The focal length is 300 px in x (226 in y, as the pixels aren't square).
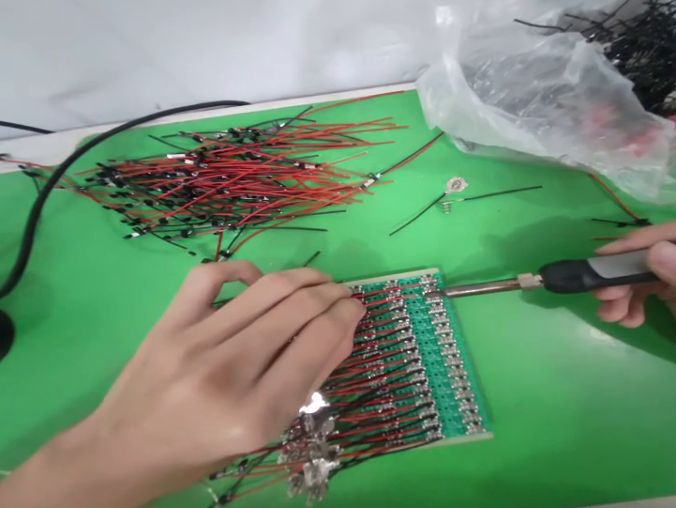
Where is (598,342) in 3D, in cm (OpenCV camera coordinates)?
(16.1, 7.3, 17.2)

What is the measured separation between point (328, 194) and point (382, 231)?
0.050m

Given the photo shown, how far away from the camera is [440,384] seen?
0.176 m

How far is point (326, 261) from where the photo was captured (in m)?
0.206

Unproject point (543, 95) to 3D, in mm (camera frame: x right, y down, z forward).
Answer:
(111, -114, 144)

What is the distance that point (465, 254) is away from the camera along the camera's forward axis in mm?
193

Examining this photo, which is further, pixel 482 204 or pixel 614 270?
pixel 482 204

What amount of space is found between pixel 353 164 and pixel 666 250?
183 mm

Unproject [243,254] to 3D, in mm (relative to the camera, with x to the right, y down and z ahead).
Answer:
(-64, -1, 216)

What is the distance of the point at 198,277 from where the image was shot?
0.134 m

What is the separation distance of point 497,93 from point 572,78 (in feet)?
0.120

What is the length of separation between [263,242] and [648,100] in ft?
0.942

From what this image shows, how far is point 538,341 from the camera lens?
0.584ft

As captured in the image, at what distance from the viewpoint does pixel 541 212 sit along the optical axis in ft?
0.616

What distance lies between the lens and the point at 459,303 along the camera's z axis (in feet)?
0.622

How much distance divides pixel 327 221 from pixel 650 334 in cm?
22.6

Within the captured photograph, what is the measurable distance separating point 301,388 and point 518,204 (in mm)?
191

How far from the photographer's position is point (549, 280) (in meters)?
0.144

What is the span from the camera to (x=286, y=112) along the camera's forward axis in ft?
0.722
